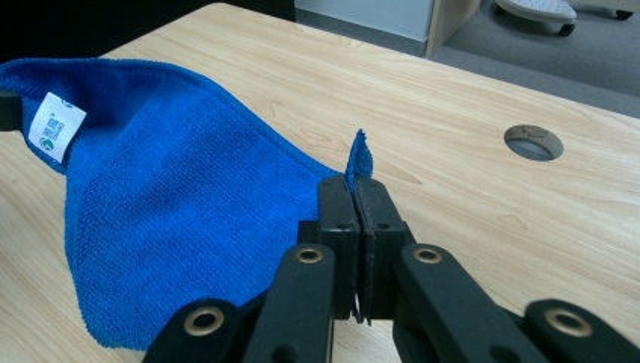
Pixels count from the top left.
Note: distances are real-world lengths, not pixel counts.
need distance the point at (x=462, y=174) to the point at (x=230, y=152)
Answer: 8.3 in.
So how far away from us is the point at (x=328, y=38) in this picture?
Answer: 18.3 in.
dist the point at (x=33, y=309) to the point at (x=387, y=218)?
Answer: 11.0 in.
ok so the point at (x=462, y=174) and the point at (x=408, y=259), which one is further away from the camera in this shot
Answer: The point at (x=462, y=174).
